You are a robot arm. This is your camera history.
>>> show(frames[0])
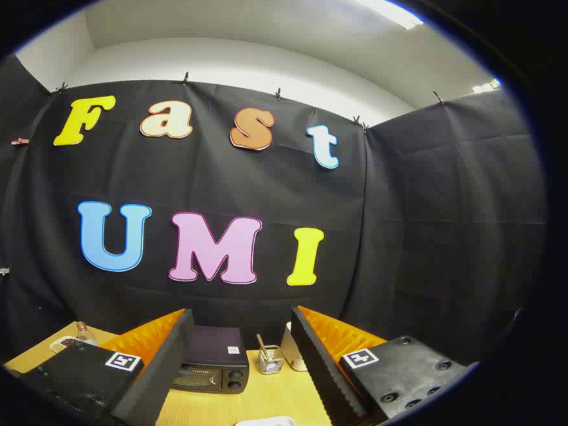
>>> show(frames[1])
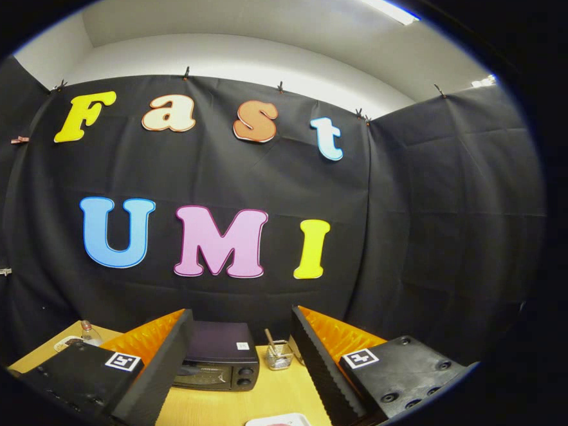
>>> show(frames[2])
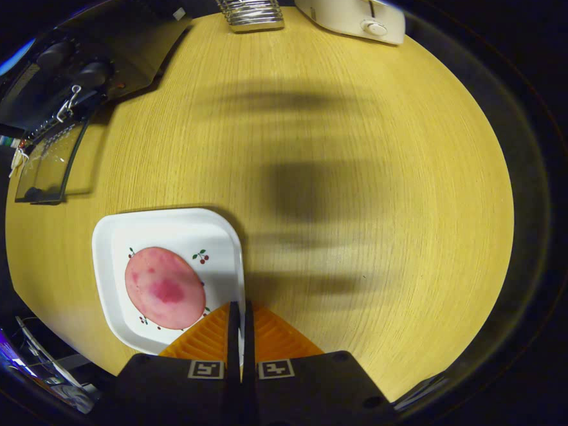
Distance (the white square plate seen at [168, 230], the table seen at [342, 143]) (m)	0.156
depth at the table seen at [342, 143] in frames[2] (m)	0.143
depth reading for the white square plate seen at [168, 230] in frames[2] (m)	0.146
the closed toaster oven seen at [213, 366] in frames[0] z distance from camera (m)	0.351
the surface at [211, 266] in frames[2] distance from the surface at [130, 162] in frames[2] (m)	0.150
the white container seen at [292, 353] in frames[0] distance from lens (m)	0.598
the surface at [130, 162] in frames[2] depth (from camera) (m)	0.163
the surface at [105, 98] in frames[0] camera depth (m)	0.517
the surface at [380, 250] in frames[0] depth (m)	0.895
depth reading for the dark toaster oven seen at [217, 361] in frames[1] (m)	0.354
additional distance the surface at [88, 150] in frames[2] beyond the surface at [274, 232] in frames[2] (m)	0.034
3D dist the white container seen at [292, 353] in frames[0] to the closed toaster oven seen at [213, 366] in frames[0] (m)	0.360
